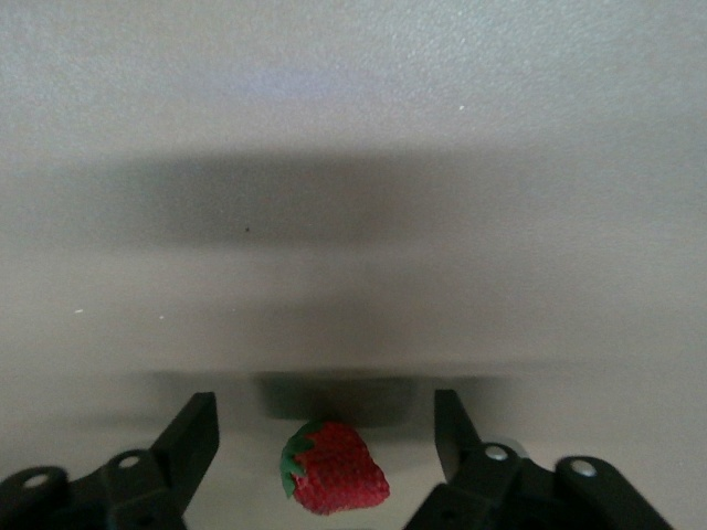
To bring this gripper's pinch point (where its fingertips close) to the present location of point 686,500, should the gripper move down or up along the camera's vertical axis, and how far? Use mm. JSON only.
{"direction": "down", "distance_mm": 29}

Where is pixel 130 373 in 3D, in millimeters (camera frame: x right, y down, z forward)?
(-86, 41, 163)

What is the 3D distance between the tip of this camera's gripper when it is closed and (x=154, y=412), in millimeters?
69

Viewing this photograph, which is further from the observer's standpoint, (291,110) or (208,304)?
(208,304)

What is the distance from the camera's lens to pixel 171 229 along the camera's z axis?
142 mm

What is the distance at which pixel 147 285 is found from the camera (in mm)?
150

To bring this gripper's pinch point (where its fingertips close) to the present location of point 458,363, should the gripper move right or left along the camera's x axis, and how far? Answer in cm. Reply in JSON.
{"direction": "right", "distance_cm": 4.7}

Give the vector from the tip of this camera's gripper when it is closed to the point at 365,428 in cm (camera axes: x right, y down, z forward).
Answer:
(1.4, 0.2, -0.1)

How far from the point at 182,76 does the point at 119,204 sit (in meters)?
0.05

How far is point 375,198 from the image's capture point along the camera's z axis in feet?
0.44

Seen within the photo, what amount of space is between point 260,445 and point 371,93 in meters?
0.14

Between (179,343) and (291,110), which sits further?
(179,343)

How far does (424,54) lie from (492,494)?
11.4 cm

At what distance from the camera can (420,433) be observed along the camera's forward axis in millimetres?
161

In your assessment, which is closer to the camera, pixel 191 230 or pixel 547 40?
pixel 547 40

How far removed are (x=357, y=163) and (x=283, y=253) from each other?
0.125ft

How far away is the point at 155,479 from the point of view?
0.327 feet

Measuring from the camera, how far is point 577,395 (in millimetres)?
151

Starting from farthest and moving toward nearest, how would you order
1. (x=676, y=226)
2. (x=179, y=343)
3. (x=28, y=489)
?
(x=179, y=343) > (x=676, y=226) > (x=28, y=489)

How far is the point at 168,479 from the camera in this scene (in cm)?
11.3

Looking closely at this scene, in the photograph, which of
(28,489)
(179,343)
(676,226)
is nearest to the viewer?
(28,489)

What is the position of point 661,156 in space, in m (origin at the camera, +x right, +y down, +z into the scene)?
(0.089, -0.032, 0.124)

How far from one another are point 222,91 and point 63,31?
4.9cm

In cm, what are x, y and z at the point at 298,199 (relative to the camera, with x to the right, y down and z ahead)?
(-1.8, -2.1, 13.6)

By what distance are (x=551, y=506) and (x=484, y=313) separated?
6.0 centimetres

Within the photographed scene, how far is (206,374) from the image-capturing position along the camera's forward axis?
160 millimetres

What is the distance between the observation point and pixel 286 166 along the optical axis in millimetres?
133
